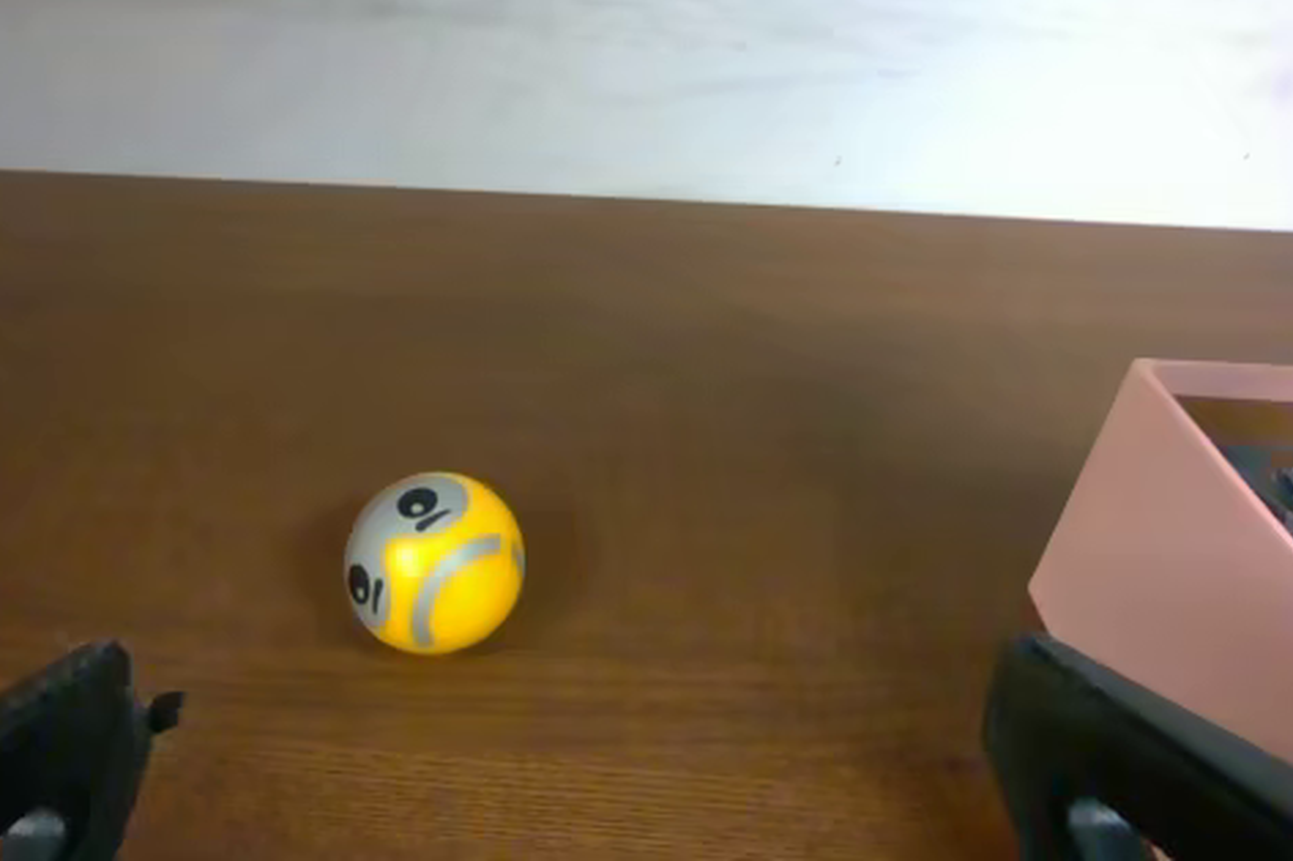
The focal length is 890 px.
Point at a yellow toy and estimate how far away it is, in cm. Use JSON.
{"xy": [436, 548], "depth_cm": 27.4}
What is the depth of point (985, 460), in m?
0.390
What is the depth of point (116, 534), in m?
0.340
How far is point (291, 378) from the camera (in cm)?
42.8
